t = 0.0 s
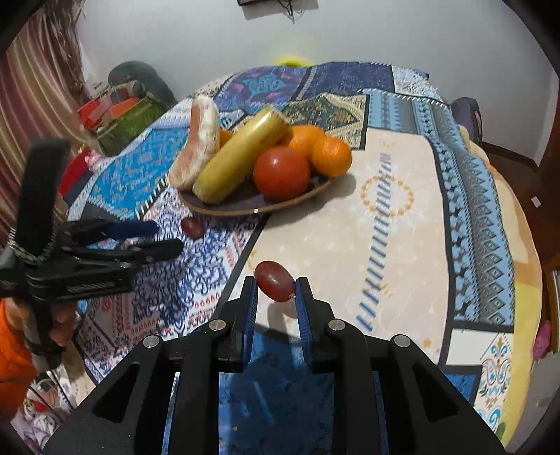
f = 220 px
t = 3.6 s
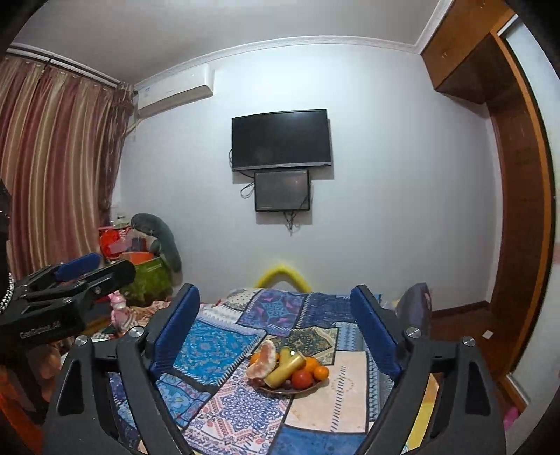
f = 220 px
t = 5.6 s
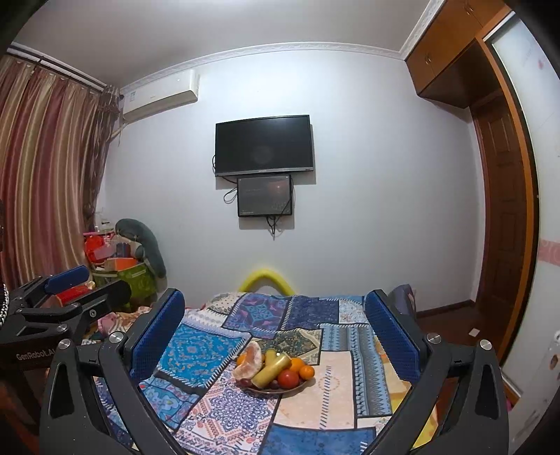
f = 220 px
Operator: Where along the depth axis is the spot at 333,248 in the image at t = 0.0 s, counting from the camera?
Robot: Approximately 17 cm.
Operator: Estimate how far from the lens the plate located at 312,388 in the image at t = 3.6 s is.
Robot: Roughly 39 cm from the viewpoint.
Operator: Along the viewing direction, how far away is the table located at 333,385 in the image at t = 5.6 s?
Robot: Depth: 41 cm.
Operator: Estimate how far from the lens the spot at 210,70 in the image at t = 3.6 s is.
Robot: Roughly 150 cm.
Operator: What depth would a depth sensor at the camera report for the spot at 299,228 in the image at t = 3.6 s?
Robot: Estimated at 159 cm.
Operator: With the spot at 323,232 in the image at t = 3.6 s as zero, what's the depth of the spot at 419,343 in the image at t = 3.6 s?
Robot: Looks like -149 cm.
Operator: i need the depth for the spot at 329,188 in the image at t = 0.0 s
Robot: 21 cm.
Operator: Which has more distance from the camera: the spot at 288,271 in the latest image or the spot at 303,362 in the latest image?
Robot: The spot at 288,271 in the latest image, it's more distant.
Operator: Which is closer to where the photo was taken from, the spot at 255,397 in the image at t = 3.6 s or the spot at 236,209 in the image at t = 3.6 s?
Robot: Should be the spot at 255,397 in the image at t = 3.6 s.
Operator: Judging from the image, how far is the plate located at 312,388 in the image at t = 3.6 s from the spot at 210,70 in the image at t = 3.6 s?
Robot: That's roughly 221 cm.
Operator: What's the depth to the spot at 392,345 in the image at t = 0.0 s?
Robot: About 6 cm from the camera.
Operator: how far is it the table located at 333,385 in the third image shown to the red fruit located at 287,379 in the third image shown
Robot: Roughly 12 cm in a straight line.
